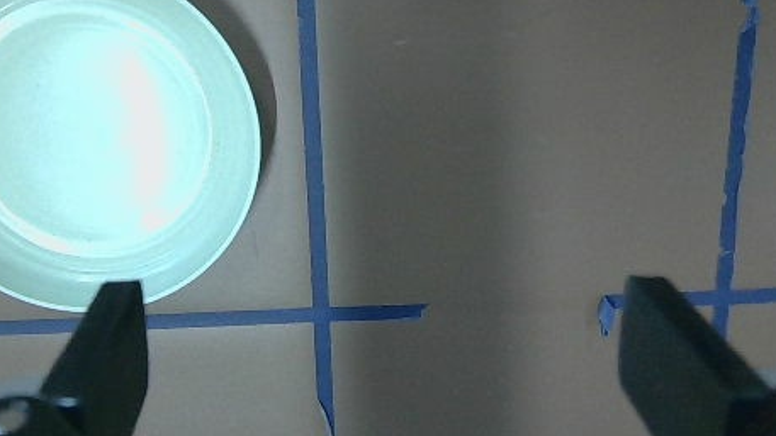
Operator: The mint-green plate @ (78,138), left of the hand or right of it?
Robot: Left
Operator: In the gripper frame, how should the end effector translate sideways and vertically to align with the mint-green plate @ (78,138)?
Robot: 155 mm to the left; 36 mm down
